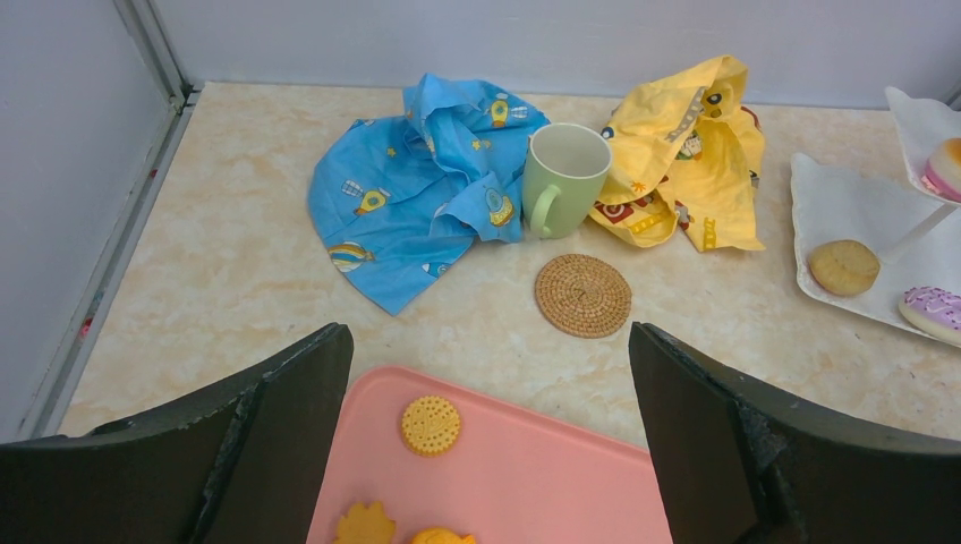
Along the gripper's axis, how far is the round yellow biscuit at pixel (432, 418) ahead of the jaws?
About 8.3 cm

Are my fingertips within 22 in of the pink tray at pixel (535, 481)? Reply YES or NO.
YES

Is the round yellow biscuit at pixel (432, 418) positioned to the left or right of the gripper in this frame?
Left

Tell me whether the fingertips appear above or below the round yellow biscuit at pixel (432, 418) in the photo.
Above

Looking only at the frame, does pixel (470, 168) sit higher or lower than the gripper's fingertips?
Higher

